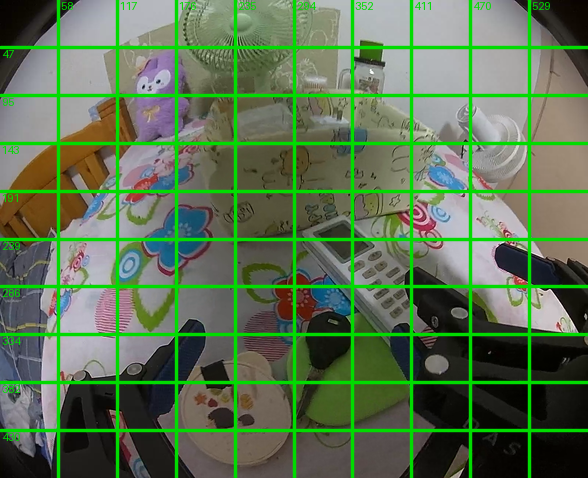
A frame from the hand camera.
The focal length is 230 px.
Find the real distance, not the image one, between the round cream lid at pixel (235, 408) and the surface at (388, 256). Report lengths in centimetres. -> 15.5 cm
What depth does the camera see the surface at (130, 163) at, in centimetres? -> 33.6 cm
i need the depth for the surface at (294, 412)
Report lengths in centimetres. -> 12.1 cm
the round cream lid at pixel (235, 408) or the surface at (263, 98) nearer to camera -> the round cream lid at pixel (235, 408)
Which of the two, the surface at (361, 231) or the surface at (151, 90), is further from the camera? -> the surface at (151, 90)
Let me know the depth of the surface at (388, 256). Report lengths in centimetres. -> 16.6 cm
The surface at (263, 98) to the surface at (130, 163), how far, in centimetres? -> 31.8 cm
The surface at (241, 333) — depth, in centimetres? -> 15.5 cm
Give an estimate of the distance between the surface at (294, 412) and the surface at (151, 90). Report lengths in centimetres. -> 58.1 cm
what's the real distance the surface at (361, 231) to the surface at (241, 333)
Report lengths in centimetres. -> 12.7 cm
